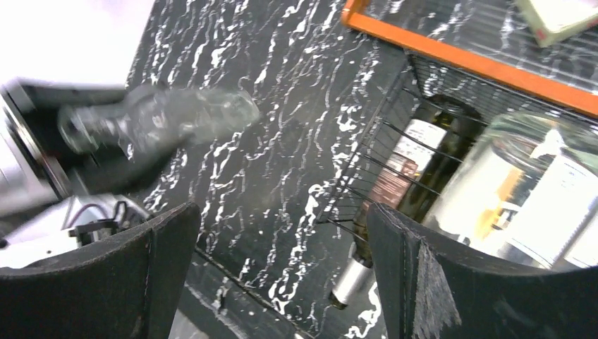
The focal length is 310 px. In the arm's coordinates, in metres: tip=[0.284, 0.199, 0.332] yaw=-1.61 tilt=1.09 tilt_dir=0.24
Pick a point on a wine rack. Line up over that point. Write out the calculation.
Wine rack: pixel (429, 78)
Going straight down, the gripper lands at: (398, 214)
Gap right in the image ≈ 0.054 m
Gap up in the image ≈ 0.187 m
Image right, in the arm's axes = (cos(yaw), sin(yaw)) = (cos(-1.61), sin(-1.61)) = (-0.039, -0.999)
Image up, in the arm's axes = (-sin(yaw), cos(yaw)) = (0.999, -0.039)
Move = gap right * image right + gap up * image up = 0.054 * (-0.039, -0.999) + 0.187 * (0.999, -0.039) = (0.185, -0.061) m
Goal = tip + move = (0.284, 0.199) + (0.185, -0.061) = (0.469, 0.138) m
Distance to move = sqrt(0.185^2 + (-0.061)^2) = 0.195 m
Lined up already (within 0.02 m)? 0.195 >= 0.02, so no
